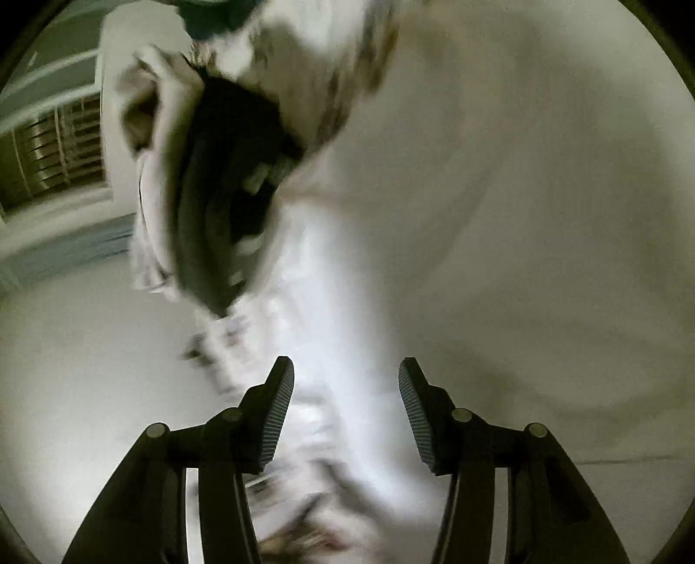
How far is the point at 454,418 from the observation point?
0.227 feet

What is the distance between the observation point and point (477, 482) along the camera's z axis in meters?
0.05

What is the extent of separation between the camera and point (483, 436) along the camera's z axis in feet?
0.20

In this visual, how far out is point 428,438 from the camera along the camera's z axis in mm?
68
